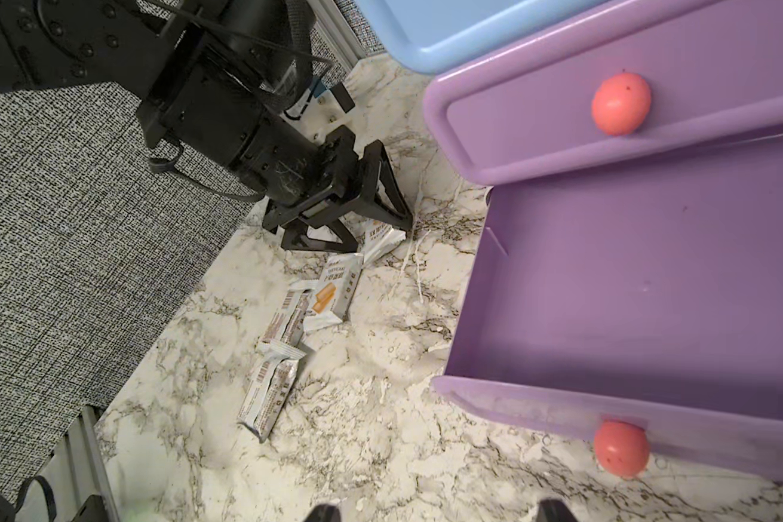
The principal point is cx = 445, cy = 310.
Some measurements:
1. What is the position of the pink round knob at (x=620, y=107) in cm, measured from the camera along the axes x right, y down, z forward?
(7.7, -7.5, 16.7)
